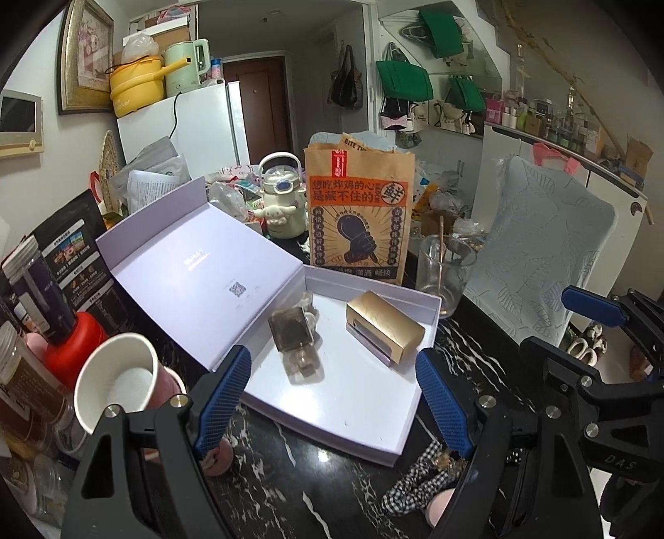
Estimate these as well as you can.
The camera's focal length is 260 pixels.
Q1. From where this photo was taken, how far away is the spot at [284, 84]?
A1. I'd estimate 289.2 cm.

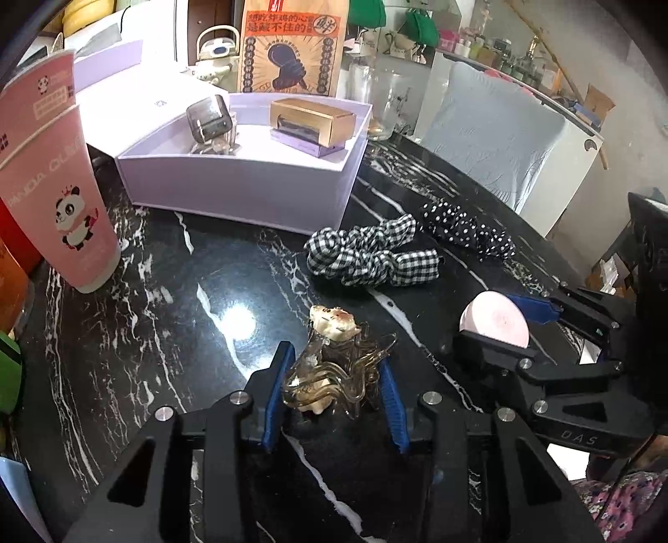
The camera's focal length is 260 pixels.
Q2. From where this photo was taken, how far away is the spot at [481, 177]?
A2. I'd estimate 66.9 cm.

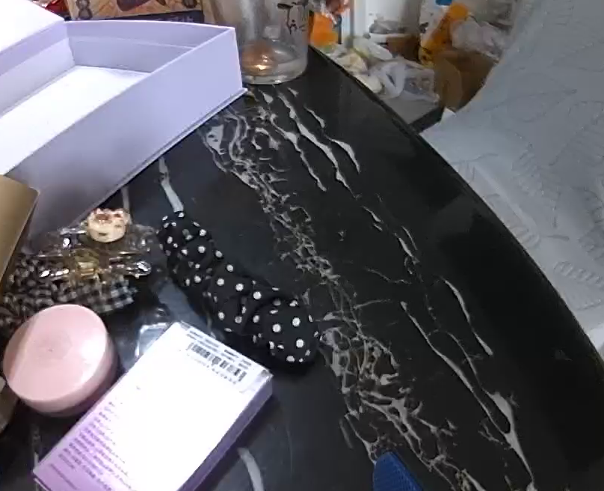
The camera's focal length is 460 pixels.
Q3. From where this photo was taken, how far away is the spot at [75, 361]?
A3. I'd estimate 16.6 cm.

